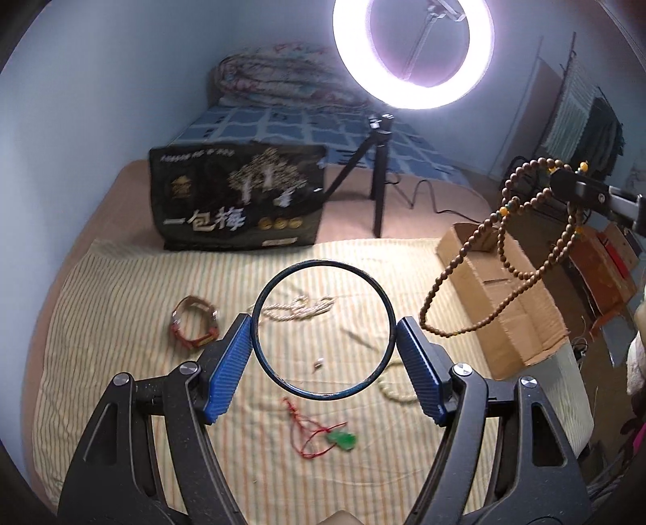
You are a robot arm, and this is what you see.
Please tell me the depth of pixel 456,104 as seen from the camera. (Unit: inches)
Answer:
55.2
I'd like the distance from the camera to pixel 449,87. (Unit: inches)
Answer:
11.3
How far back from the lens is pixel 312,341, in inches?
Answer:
10.6
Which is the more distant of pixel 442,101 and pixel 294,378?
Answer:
pixel 442,101
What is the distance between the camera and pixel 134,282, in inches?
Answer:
10.4
